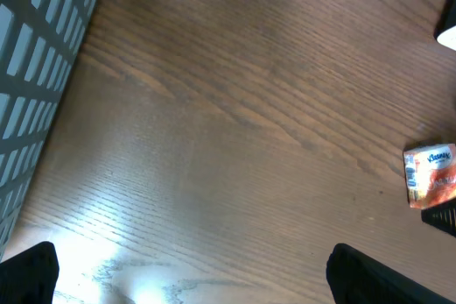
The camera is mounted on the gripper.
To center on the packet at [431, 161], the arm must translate right.
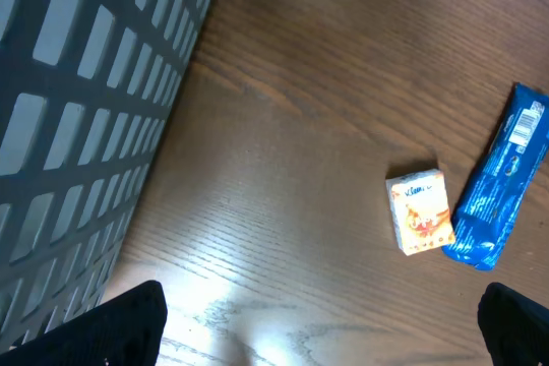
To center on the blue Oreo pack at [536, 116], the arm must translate right.
